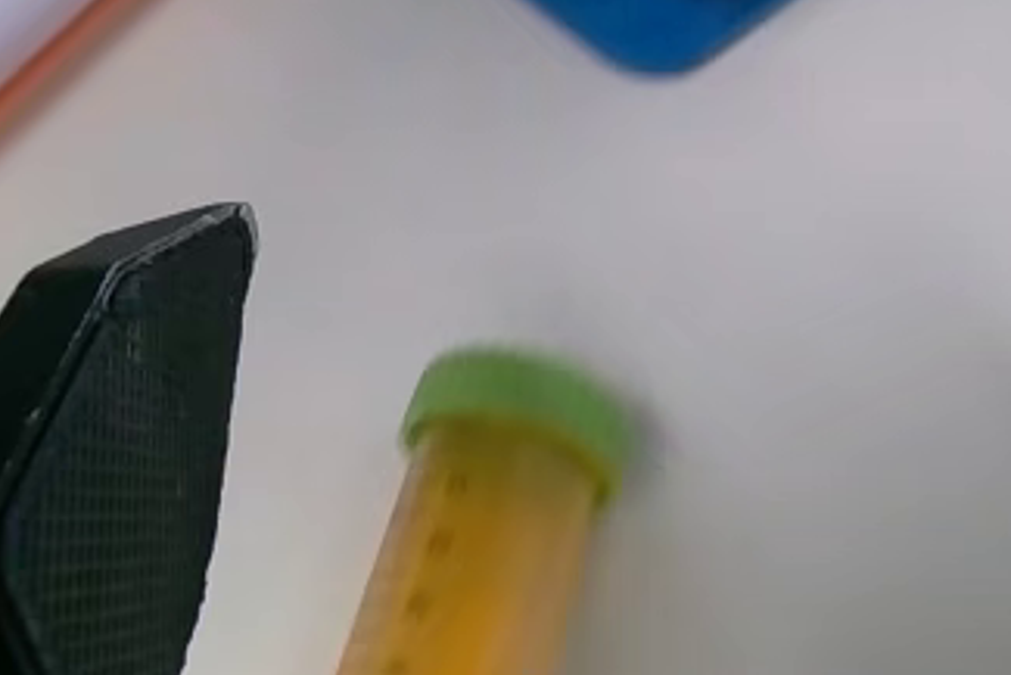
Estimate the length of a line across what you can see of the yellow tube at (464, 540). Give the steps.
Real span ≈ 2.9 cm
Edge pixels: (389, 520), (581, 573)
Span in pixels = √((581 − 389)² + (573 − 520)²) = 199 px
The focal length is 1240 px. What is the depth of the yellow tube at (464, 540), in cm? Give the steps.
Depth = focal length × real span / span in pixels = 1240 × 2.9 / 199 = 18.1 cm
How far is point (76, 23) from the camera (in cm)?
23.8
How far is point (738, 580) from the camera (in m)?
0.202
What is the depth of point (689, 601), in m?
0.198
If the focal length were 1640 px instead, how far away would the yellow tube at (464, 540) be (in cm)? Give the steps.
Depth = focal length × real span / span in pixels = 1640 × 2.9 / 199 = 23.9 cm
